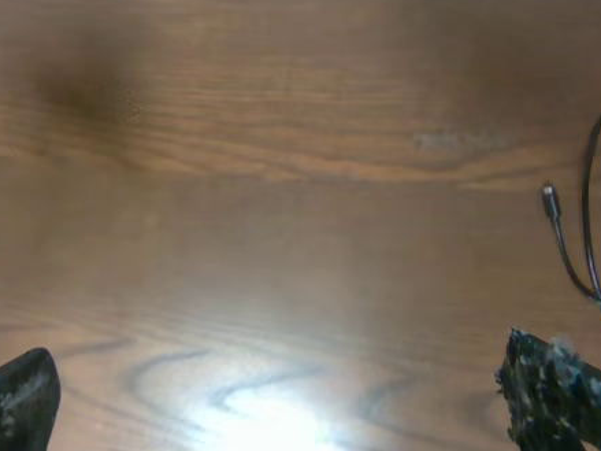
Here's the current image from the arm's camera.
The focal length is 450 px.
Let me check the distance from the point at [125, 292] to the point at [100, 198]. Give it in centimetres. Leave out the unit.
10.7

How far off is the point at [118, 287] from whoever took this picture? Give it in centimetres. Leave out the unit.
45.9

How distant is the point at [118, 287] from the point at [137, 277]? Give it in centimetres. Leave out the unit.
2.4

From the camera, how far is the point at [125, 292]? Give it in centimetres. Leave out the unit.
45.7

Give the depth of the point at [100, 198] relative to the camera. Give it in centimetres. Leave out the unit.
47.1

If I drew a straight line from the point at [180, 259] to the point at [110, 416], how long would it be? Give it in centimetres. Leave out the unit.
17.8

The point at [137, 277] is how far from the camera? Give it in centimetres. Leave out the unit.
45.7

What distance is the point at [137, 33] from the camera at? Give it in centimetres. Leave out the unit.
48.5

